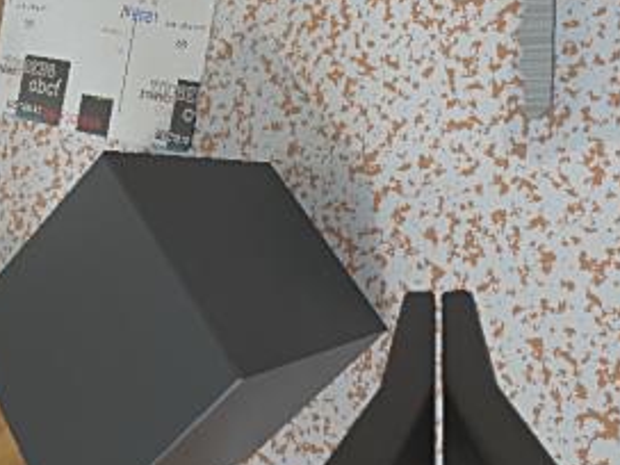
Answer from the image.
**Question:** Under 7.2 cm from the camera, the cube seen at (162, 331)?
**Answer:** No

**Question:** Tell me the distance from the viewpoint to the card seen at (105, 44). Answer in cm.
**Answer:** 22.5 cm

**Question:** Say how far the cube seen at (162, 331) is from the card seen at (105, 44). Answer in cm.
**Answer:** 11.6 cm

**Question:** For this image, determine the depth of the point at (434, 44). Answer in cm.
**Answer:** 16.7 cm

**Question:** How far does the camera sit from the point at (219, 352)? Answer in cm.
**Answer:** 13.5 cm

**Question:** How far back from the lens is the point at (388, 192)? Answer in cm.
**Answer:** 17.5 cm

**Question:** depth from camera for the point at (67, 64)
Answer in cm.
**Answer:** 23.4 cm

